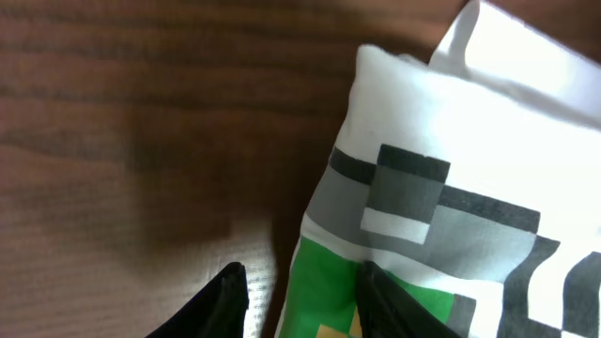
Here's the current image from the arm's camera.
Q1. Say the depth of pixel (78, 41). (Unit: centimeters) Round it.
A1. The camera is separated from pixel (78, 41) by 9 cm.

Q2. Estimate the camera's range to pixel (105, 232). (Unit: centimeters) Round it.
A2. Pixel (105, 232) is at a depth of 10 cm.

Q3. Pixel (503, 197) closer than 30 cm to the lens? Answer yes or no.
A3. Yes

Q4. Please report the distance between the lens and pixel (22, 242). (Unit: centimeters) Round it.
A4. The camera sees pixel (22, 242) at a depth of 10 cm.

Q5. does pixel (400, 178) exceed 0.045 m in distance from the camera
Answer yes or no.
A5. Yes

